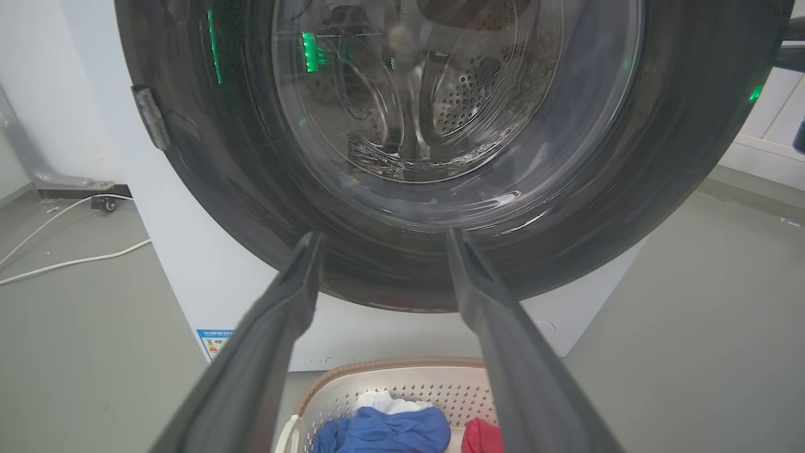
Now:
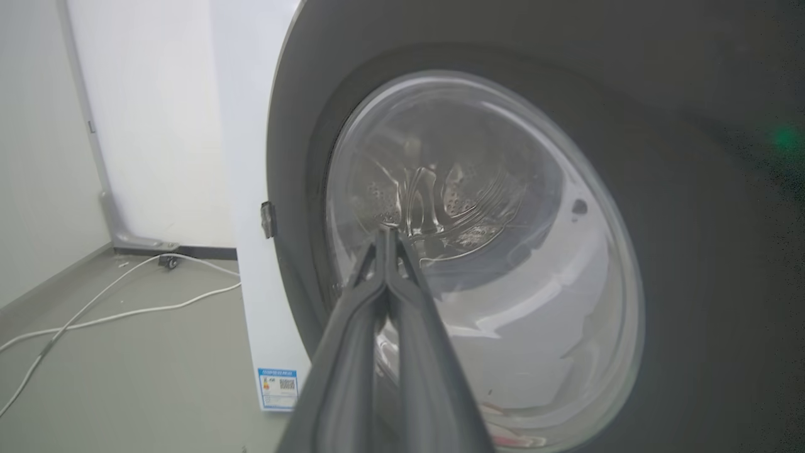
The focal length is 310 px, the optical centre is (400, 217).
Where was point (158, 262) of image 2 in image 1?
[91, 204]
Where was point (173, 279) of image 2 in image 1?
[111, 224]
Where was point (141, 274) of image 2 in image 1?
[73, 219]
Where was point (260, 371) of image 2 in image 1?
[201, 333]
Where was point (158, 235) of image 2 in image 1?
[87, 172]
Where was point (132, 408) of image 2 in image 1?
[59, 378]
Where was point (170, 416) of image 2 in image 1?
[105, 386]
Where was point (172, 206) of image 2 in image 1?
[95, 135]
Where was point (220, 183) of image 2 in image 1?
hidden
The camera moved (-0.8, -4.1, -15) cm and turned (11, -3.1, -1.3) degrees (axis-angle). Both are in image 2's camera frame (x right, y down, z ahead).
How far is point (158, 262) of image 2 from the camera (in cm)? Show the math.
Same point in image 1: (91, 204)
Lens distortion: too large to triangulate
Depth ≈ 106.6 cm
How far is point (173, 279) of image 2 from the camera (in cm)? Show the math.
Same point in image 1: (111, 224)
Lens distortion: too large to triangulate
Depth ≈ 100.4 cm
